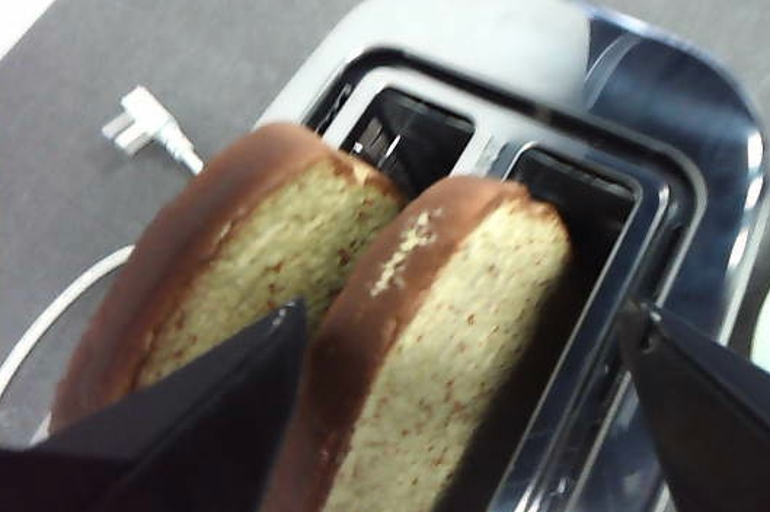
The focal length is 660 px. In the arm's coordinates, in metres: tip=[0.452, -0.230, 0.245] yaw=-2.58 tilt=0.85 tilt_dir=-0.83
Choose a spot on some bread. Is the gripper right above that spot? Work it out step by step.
Bread: at (433, 319)
Going straight down, the gripper lands at: (501, 365)
Error right in the picture ≈ -0.010 m
Error up in the picture ≈ 0.004 m
Picture right, in the arm's axes = (cos(yaw), sin(yaw)) = (cos(-2.58), sin(-2.58)) = (-0.846, -0.533)
Picture up, in the arm's axes = (-sin(yaw), cos(yaw)) = (0.533, -0.846)
Move = error right × picture right + error up × picture up = -0.010 × (-0.846, -0.533) + 0.004 × (0.533, -0.846) = (0.011, 0.002) m
Goal = tip + move = (0.452, -0.230) + (0.011, 0.002) = (0.463, -0.228) m
Distance to move = √(0.011² + 0.002²) = 0.011 m
Lined up (within 0.02 m)? 0.011 < 0.02, so yes
